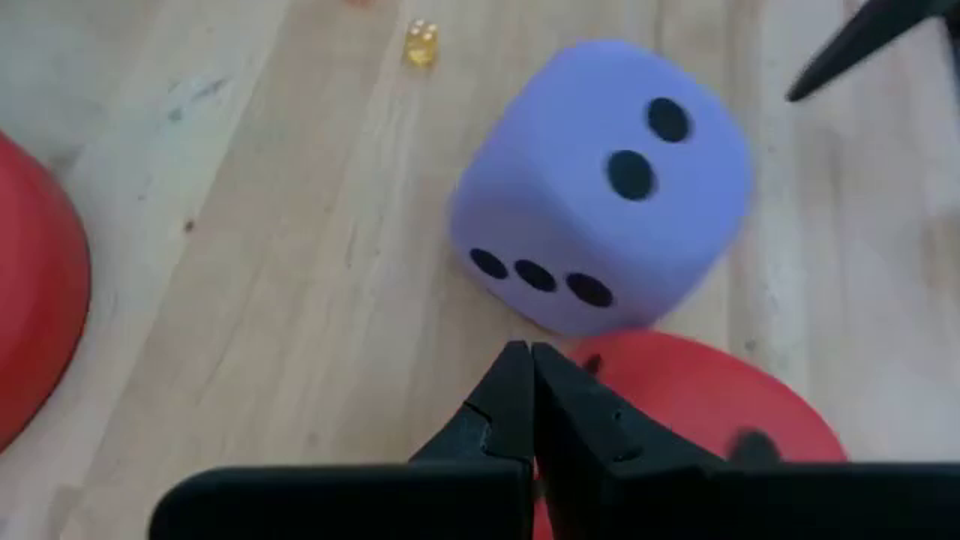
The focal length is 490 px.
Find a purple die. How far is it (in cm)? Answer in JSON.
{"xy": [597, 201], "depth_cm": 13.2}
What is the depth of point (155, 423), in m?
0.16
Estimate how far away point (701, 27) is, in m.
0.29
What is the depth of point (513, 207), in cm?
14.1
